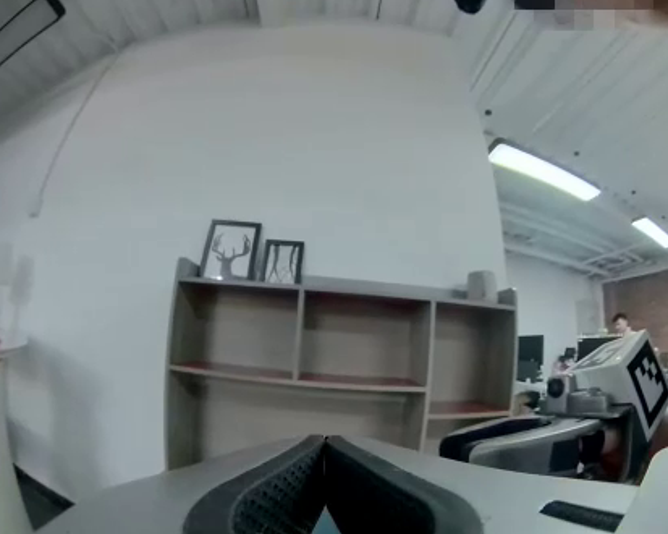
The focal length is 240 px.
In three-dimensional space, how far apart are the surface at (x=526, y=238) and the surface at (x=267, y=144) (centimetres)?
roughly 396.6 cm
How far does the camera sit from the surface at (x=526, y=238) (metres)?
I'd say 3.265 m.
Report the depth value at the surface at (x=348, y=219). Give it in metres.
About 0.745 m.
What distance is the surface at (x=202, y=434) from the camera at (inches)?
About 21.0 in from the camera.
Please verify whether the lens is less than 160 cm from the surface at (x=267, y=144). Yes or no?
Yes
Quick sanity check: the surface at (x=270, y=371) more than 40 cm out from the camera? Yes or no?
Yes
